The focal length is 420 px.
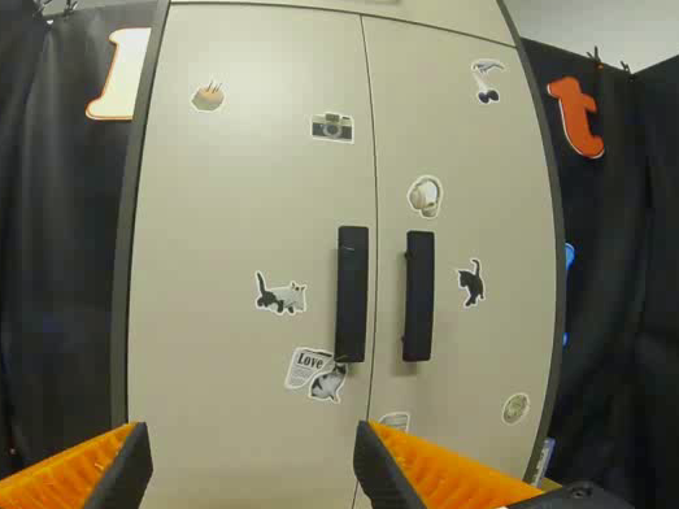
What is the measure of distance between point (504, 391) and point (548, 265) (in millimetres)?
177

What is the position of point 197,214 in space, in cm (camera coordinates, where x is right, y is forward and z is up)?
(-13.4, 37.8, 4.3)

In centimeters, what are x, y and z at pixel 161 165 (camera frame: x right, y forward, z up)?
(-17.2, 37.2, 10.0)

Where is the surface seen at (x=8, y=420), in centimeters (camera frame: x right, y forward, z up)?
(-72.2, 65.0, -44.9)

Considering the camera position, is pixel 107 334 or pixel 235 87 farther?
pixel 107 334

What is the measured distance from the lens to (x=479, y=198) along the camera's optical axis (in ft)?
1.488

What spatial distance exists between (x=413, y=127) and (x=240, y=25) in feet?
0.802

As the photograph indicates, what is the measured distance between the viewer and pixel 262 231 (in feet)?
1.288

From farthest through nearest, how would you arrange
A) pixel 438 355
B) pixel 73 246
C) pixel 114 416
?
pixel 73 246
pixel 438 355
pixel 114 416

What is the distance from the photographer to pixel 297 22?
1.416 feet

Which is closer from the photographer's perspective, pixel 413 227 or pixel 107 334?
pixel 413 227

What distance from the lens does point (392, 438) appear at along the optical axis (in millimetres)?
137

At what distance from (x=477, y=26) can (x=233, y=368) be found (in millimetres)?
593

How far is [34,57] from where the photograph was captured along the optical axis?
0.686 meters

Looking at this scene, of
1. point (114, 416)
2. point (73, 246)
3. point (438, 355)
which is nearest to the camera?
point (114, 416)

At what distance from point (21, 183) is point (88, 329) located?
39.9 centimetres

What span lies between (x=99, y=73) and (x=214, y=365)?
821 millimetres

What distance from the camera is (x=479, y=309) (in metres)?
0.444

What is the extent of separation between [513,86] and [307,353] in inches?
18.25

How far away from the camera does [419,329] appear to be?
39.4cm

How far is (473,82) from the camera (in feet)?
1.552

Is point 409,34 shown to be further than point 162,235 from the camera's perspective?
Yes

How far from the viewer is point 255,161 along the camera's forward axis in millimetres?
397
